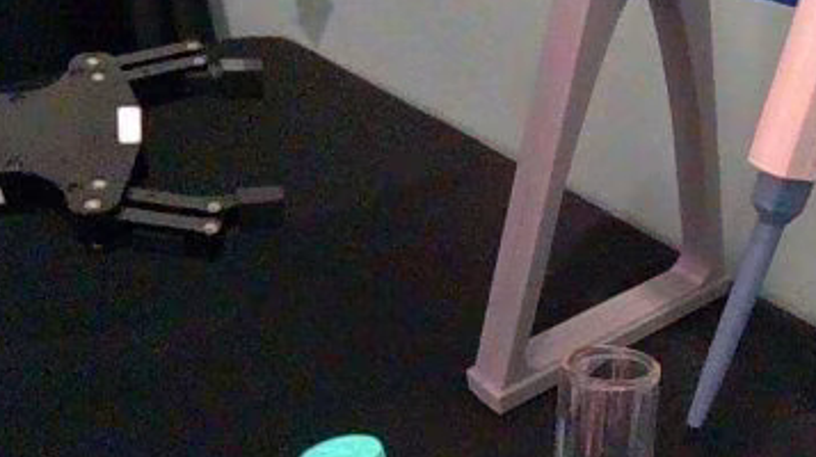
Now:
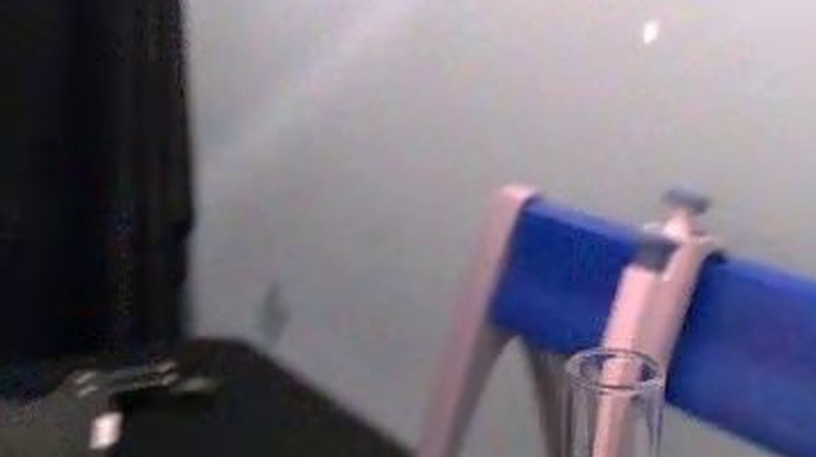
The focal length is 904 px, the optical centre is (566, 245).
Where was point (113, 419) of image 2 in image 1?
[135, 113]
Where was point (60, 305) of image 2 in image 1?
[73, 10]
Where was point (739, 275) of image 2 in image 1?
out of view
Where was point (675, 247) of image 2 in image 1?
out of view
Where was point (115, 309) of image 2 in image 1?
[135, 13]
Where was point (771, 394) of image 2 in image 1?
out of view
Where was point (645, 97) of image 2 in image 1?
out of view
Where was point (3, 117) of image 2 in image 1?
out of view
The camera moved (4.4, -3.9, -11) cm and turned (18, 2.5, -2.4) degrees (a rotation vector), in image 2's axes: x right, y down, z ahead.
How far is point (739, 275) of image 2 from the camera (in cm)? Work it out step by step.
Match in image 1: out of view, so can't triangulate
Depth ≈ 37.1 cm
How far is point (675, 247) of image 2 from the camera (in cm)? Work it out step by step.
Match in image 1: out of view, so can't triangulate
Depth ≈ 36.5 cm
